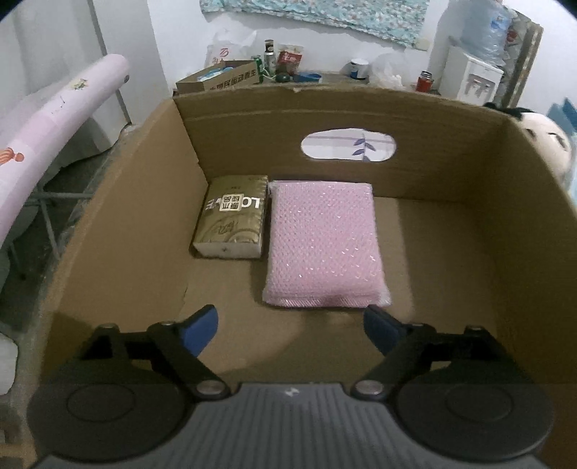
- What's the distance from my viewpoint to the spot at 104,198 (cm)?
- 12.4 centimeters
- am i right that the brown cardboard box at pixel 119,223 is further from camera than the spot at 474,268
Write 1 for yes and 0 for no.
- 0
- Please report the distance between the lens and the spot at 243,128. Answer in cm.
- 20.4 centimeters
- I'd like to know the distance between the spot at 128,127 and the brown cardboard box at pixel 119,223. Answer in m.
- 1.350 meters
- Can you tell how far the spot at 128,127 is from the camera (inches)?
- 43.4 inches
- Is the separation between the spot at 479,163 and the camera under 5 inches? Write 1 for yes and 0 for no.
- 0
